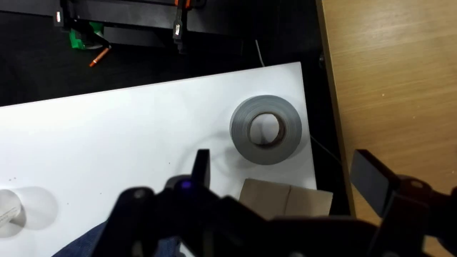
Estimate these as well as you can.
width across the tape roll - 155 mm.
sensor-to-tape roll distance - 566 mm.
